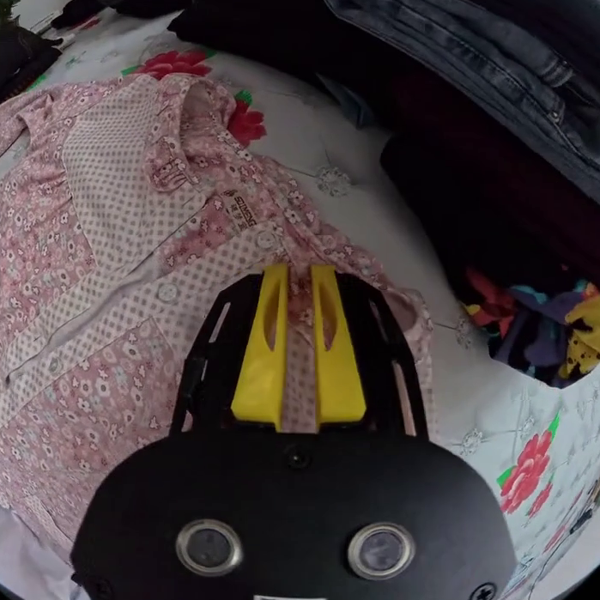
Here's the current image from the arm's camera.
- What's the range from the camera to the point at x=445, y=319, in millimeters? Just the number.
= 186
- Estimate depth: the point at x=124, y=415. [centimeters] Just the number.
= 13.3
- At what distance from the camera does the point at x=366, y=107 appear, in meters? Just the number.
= 0.194
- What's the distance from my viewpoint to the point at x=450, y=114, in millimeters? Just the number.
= 123
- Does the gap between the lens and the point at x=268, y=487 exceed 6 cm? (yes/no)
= no
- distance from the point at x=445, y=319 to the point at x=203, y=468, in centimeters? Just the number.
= 20.3
